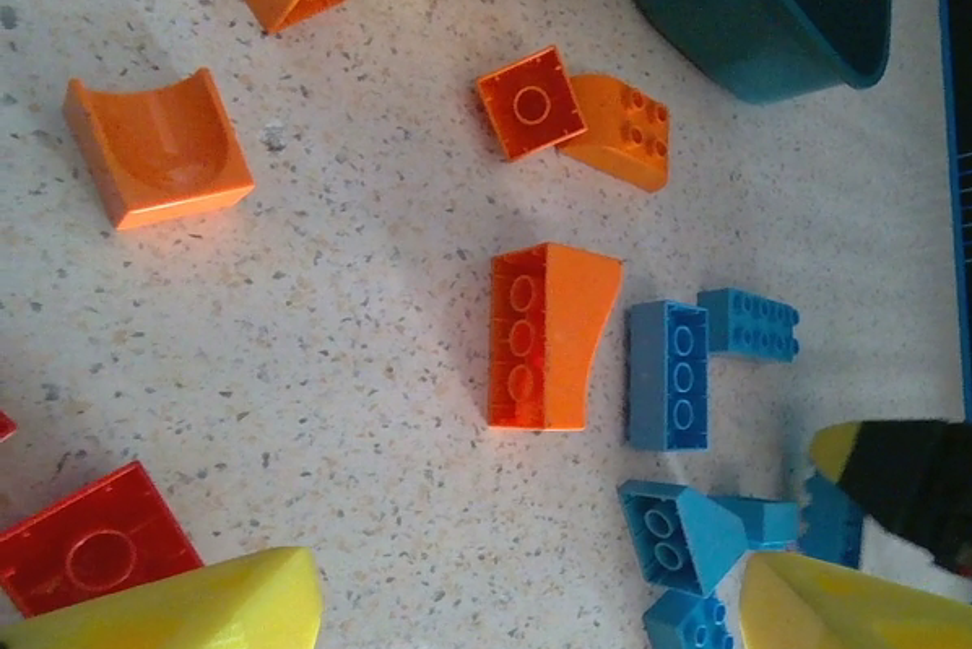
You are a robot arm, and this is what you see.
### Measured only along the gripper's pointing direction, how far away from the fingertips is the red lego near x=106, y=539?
around 0.034m

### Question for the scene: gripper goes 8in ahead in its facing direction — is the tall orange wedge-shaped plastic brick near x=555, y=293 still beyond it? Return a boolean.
false

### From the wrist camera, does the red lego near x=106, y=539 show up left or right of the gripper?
left

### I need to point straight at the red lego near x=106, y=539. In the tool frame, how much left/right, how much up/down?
left by 0.093m, down by 0.026m

